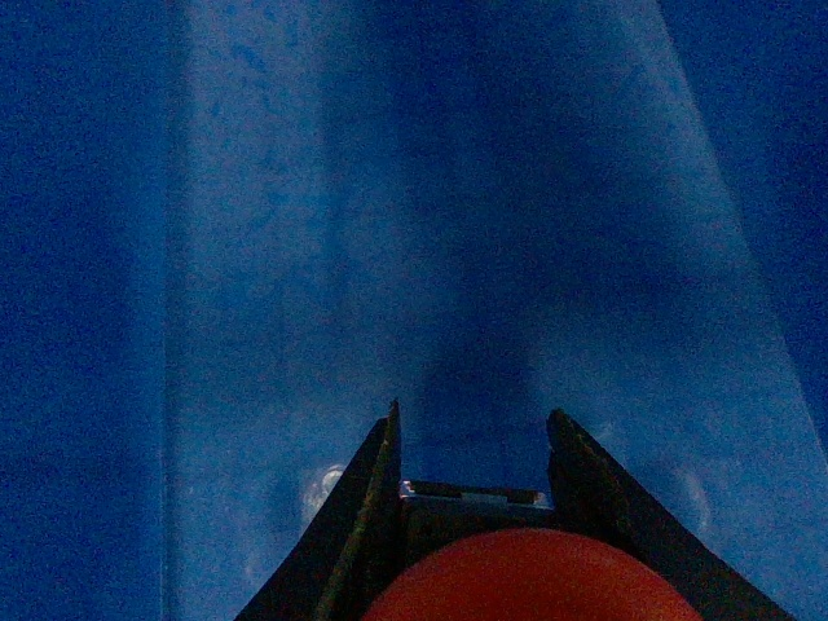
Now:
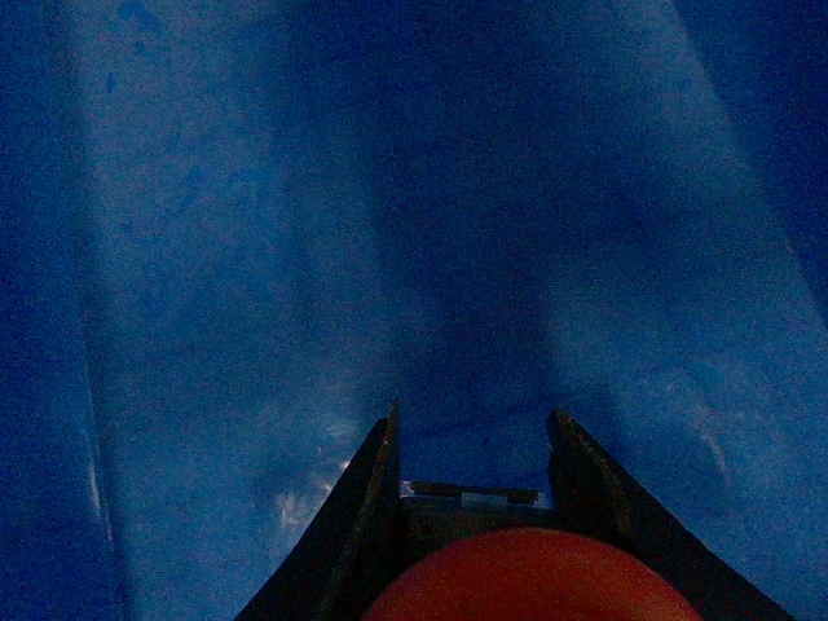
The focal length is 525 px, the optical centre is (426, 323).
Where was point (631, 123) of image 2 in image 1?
[652, 199]
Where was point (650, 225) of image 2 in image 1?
[656, 288]
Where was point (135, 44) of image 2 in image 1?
[241, 78]
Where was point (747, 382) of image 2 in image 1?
[724, 433]
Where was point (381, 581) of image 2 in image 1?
on the gripper
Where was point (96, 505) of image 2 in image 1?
[155, 456]
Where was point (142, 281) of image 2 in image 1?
[219, 275]
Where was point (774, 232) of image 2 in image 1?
[764, 308]
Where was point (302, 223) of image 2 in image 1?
[360, 245]
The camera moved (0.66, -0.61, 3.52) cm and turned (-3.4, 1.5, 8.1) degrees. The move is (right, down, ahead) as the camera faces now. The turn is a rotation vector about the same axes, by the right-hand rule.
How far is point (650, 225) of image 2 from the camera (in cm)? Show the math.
Same point in image 1: (656, 288)
Lens distortion: small
With the camera's turn undone = (656, 288) rotated by (3.4, -1.5, -8.1) degrees = (632, 226)
Parallax in x = 632 - 650 = -18 px
Pixels from centre = 632 - 426 = 206 px
Depth = (focal length * move right - pixels from centre * move ahead) / parallax = (525 * 0.66 - 206 * 3.52) / (-18) = (346.5 - 725.12) / (-18) = -378.62 / (-18) = 21.0 cm
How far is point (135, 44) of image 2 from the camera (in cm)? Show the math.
Same point in image 1: (241, 78)
Lens distortion: small
With the camera's turn undone = (241, 78) rotated by (3.4, -1.5, -8.1) degrees = (183, 67)
Parallax in x = 183 - 135 = 48 px
Pixels from centre = 183 - 426 = -243 px
Depth = (focal length * move right - pixels from centre * move ahead) / parallax = (525 * 0.66 - (-243) * 3.52) / 48 = (346.5 - (-855.36)) / 48 = 1201.86 / 48 = 25.0 cm
